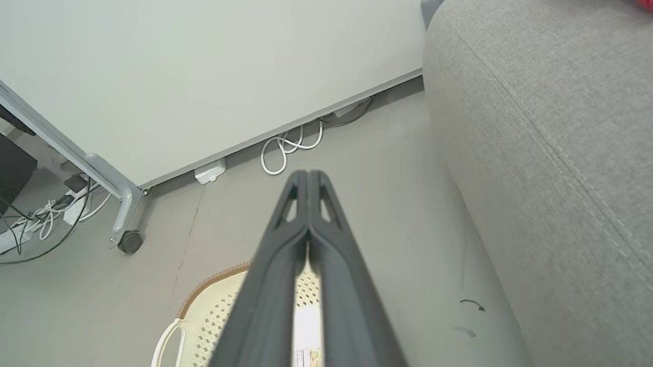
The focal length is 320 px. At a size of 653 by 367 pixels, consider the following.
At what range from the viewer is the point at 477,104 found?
302 millimetres

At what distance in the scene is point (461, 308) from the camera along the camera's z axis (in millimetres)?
492

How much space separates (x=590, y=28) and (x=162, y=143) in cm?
89.8

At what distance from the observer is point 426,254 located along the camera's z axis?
56.4cm

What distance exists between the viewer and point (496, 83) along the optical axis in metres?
0.280

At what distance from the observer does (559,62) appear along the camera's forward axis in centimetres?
24.1

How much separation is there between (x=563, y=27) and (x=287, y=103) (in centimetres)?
62.5

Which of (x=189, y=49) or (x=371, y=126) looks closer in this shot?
(x=189, y=49)

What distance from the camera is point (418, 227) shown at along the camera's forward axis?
23.67 inches

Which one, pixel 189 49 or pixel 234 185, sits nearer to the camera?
pixel 189 49

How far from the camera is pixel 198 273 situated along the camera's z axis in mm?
743

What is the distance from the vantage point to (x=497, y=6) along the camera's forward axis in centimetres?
32.4

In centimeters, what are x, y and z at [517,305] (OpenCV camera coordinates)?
(18.1, 11.6, 31.6)

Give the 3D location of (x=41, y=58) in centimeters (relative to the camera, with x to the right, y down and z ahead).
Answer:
(-63.3, -27.7, 64.7)

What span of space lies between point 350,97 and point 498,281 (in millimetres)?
520

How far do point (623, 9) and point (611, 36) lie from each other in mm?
32

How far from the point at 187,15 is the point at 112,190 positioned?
0.603 m

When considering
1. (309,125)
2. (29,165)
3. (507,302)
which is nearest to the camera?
(507,302)

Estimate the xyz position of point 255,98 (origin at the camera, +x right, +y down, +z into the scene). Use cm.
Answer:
(-17.7, -21.2, 78.0)

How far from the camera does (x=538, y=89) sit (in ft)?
0.797

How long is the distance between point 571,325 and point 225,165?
0.919 metres

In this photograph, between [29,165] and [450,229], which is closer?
[450,229]

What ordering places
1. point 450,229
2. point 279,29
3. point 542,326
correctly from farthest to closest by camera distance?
point 279,29 > point 450,229 > point 542,326
